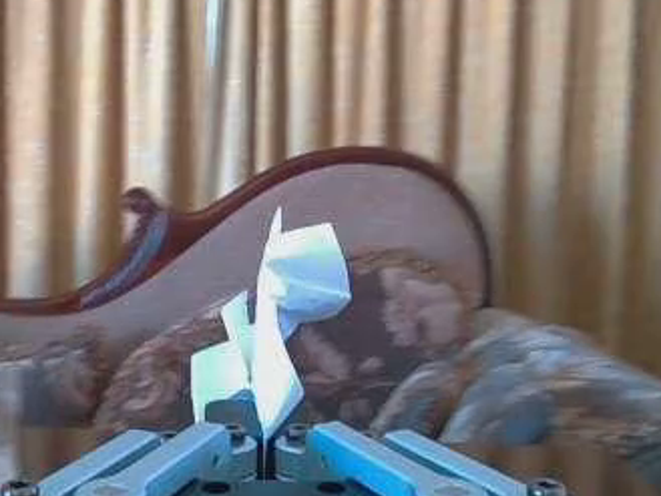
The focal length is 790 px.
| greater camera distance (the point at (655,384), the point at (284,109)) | The point at (284,109). |
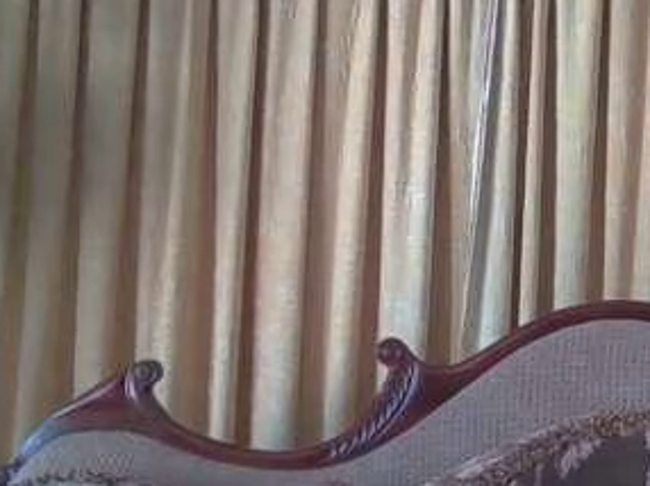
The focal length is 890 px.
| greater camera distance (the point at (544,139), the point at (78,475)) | The point at (544,139). |
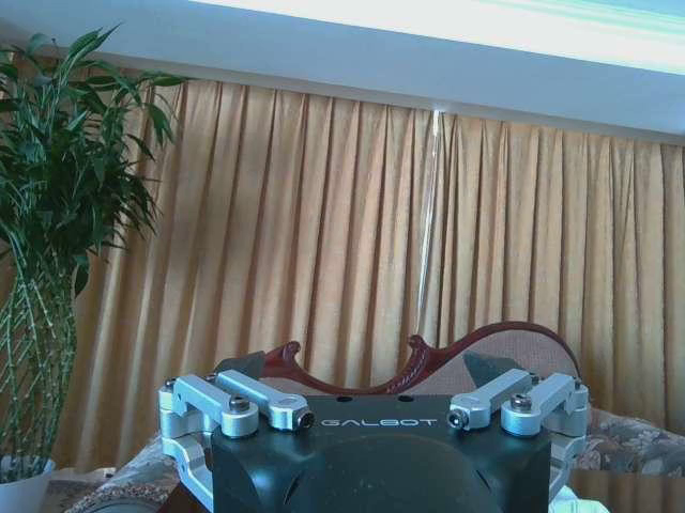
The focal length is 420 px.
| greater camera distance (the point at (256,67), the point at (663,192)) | The point at (663,192). |
